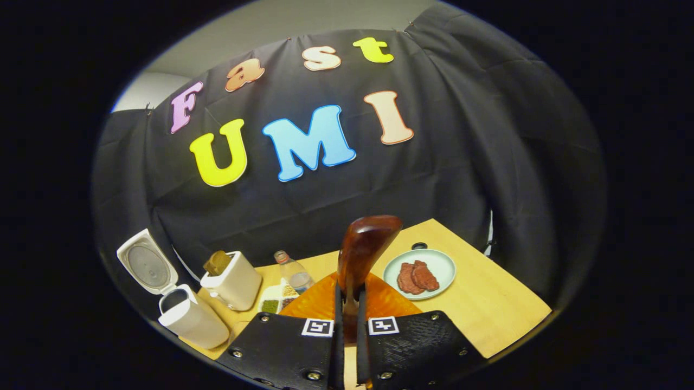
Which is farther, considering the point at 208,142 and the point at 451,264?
the point at 208,142

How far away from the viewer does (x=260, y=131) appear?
2.145 ft

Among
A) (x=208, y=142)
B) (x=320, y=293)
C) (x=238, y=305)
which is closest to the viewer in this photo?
(x=320, y=293)

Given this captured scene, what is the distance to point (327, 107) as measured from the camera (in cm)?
66.0

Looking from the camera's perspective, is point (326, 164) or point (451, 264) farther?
point (326, 164)

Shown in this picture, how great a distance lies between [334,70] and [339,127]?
359 millimetres

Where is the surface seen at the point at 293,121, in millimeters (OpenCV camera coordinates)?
(-235, -379, 662)

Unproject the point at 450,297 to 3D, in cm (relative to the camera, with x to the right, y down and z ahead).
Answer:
(24.9, 27.4, 30.3)

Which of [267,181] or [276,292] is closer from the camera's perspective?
[276,292]

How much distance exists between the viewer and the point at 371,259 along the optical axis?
0.083m

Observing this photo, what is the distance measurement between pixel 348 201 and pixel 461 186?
1.796 ft

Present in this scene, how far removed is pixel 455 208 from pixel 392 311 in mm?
826

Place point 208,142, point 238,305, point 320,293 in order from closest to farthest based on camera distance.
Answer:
point 320,293 → point 238,305 → point 208,142

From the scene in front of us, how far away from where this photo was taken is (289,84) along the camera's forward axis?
0.613 m

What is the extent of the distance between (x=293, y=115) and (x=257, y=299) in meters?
0.842

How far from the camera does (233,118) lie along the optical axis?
611mm

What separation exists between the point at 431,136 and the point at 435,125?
0.220ft

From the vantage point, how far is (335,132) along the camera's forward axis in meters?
0.689

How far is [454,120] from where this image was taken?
626 millimetres

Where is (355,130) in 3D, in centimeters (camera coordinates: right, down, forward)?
(3.4, -32.8, 69.2)

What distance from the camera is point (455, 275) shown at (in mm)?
360

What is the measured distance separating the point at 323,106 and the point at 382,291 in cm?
77.5

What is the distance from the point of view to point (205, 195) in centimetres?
67.1
